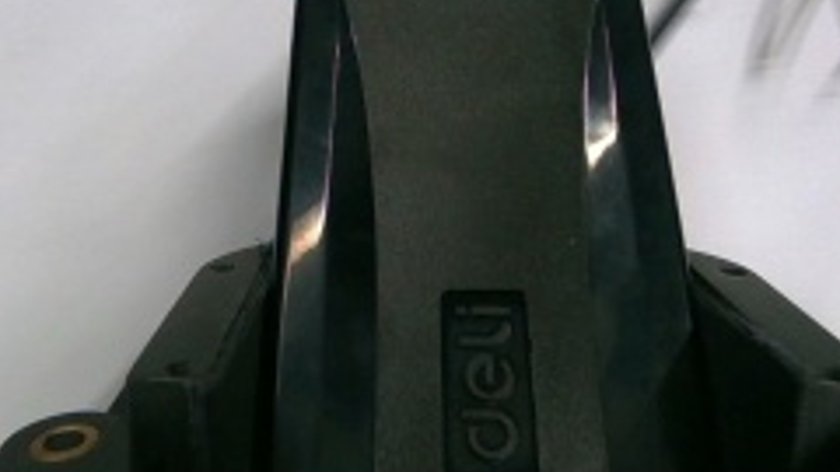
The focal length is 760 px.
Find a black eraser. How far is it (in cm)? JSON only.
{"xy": [474, 291], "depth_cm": 8.0}
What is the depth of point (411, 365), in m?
0.076
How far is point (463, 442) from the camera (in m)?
0.073
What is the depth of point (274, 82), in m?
0.146
